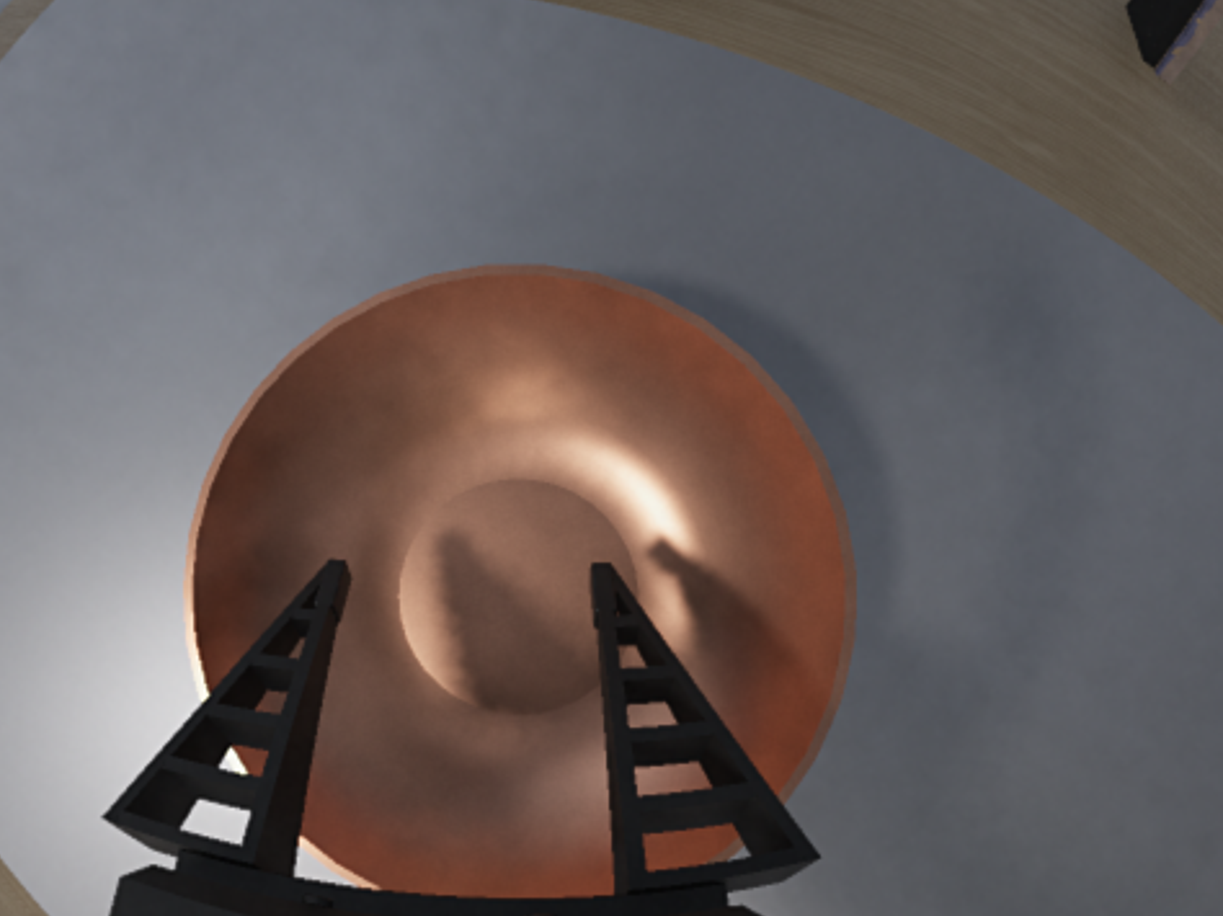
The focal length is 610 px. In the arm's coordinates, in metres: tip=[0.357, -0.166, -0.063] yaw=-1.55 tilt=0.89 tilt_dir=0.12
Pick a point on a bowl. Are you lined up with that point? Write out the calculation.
Bowl: at (486, 568)
Going straight down, the gripper lands at: (488, 573)
Offset right in the picture ≈ -0.001 m
Offset up in the picture ≈ 0.001 m
Picture right, in the arm's axes = (cos(yaw), sin(yaw)) = (cos(-1.55), sin(-1.55)) = (0.021, -1.000)
Picture up, in the arm's axes = (-sin(yaw), cos(yaw)) = (1.000, 0.021)
Move = offset right × picture right + offset up × picture up = -0.001 × (0.021, -1.000) + 0.001 × (1.000, 0.021) = (0.001, 0.001) m
New position = tip + move = (0.357, -0.166) + (0.001, 0.001) = (0.358, -0.165) m
Distance to move = √(0.001² + 0.001²) = 0.001 m
Lined up (within 0.02 m)? 0.001 < 0.02, so yes
